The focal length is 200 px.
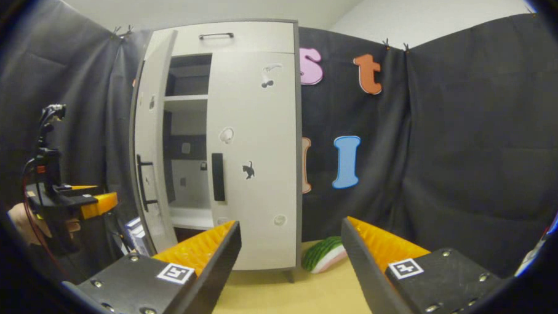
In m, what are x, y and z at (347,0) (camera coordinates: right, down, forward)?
(0.790, -2.063, 1.511)

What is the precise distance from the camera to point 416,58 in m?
0.932

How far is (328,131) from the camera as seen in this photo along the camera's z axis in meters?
0.995

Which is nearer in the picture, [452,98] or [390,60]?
[452,98]

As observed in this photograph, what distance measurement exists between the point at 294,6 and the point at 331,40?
4.994ft

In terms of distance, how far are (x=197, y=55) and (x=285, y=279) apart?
106.5 centimetres

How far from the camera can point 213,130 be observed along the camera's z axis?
1.775 ft

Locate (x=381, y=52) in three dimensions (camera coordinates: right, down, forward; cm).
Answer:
(67.3, -76.6, 99.4)

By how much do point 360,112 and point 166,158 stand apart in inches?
40.27

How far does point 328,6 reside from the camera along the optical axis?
1.688 metres

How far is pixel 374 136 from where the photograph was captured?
105.1cm

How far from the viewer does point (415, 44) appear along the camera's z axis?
0.947m

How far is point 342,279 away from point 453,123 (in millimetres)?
1074

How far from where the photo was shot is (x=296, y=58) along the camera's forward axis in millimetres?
557

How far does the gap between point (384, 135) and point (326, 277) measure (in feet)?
3.070

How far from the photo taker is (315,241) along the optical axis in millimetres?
1100

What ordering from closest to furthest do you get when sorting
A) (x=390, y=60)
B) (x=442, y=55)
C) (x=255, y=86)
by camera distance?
(x=255, y=86) < (x=442, y=55) < (x=390, y=60)

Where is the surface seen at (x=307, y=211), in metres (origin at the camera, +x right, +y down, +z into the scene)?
(0.154, 0.345, 1.052)

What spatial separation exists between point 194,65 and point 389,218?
148.9 centimetres

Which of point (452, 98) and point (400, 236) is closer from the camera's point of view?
point (452, 98)

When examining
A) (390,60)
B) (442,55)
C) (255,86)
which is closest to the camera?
(255,86)

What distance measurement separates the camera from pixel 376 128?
3.433 ft
